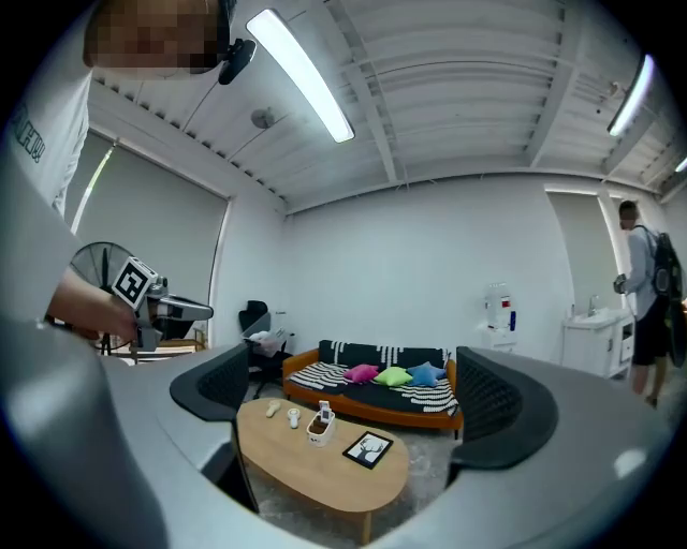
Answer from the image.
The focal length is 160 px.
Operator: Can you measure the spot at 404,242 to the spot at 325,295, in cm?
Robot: About 124.3 centimeters, straight-line.
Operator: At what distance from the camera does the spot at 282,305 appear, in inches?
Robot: Depth: 98.7 inches.
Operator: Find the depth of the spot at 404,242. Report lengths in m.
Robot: It's roughly 1.915 meters from the lens.
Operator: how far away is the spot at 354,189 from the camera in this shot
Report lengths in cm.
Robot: 216.3 centimeters from the camera.
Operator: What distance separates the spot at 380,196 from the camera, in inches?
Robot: It's 85.9 inches away.
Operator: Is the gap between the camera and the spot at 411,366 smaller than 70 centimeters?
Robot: No
